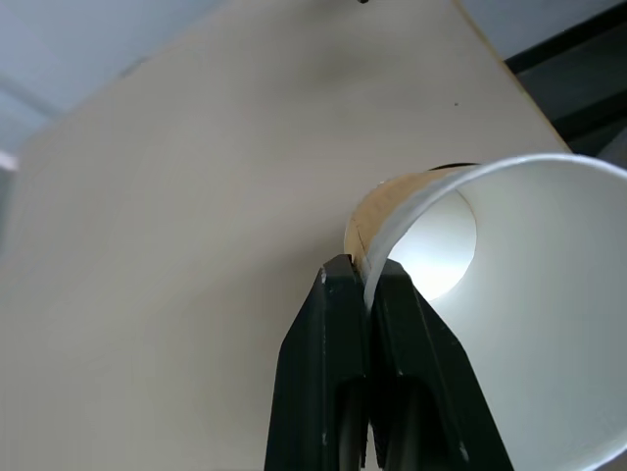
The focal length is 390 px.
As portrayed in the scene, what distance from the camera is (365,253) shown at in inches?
3.09

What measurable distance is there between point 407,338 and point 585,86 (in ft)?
3.62

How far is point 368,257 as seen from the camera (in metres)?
0.08

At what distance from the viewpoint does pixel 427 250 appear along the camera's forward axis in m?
0.15

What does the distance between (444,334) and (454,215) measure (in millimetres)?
93

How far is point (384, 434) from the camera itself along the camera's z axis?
0.06 metres

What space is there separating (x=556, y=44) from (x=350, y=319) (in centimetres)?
112.4

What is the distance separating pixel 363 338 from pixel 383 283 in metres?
0.01

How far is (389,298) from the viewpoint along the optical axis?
70 millimetres

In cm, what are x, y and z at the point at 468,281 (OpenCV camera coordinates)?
(6.1, 1.7, 15.1)

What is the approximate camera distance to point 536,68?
944 millimetres

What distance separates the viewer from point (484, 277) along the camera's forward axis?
146 millimetres

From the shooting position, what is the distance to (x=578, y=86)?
35.44 inches

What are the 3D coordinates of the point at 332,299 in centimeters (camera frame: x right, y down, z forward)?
(0.3, 1.1, 6.7)

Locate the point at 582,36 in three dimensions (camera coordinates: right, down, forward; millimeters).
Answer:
(636, -474, 905)

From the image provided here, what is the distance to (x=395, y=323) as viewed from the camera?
0.214 feet
